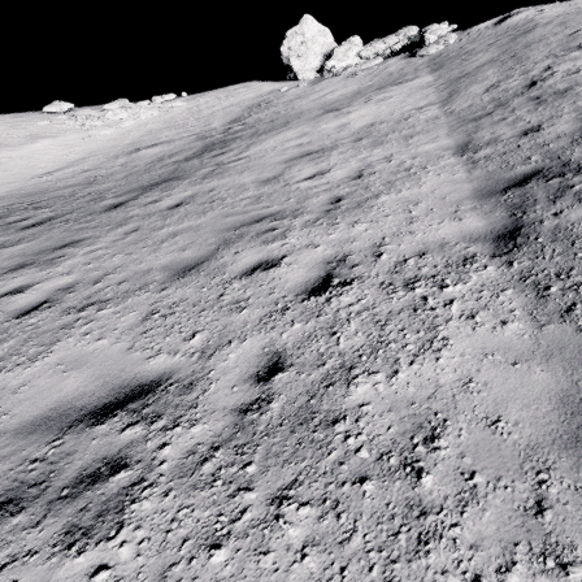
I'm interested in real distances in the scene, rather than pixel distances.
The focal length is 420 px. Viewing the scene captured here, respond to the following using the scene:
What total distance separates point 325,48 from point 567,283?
23.1 meters

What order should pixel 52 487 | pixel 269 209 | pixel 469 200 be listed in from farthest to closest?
pixel 269 209
pixel 469 200
pixel 52 487

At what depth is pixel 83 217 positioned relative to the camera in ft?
33.8

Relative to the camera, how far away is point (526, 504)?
87.1 inches

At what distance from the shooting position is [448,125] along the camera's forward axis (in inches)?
371

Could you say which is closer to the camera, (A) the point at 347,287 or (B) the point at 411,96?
(A) the point at 347,287

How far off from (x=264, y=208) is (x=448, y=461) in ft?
19.3

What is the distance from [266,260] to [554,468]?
154 inches

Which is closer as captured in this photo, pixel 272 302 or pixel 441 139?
pixel 272 302

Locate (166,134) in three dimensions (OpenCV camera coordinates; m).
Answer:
(-5.72, -7.32, 19.27)

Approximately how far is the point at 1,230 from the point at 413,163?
10104 millimetres

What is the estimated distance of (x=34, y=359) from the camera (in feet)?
15.4

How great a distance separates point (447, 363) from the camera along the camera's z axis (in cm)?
322

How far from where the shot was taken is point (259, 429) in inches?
123

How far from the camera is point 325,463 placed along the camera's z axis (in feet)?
8.98

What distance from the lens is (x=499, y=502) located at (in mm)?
2257

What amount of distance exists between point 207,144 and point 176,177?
3.90m

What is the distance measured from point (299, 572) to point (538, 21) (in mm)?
18430

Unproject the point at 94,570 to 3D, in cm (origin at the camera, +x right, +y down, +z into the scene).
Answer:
(-108, 154, 248)

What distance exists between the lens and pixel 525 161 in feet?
20.7

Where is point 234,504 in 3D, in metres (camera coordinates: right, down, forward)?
(-0.33, 1.29, 2.63)

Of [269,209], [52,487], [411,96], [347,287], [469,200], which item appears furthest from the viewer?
[411,96]

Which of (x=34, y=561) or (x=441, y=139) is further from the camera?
(x=441, y=139)
